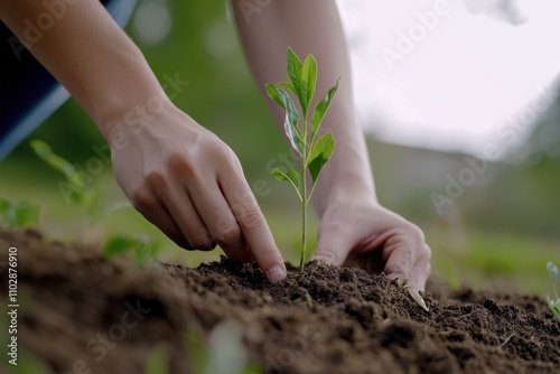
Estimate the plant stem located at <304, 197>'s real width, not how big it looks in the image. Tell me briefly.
I'd estimate 0.3 centimeters.
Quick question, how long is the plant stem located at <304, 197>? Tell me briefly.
around 11.7 centimeters
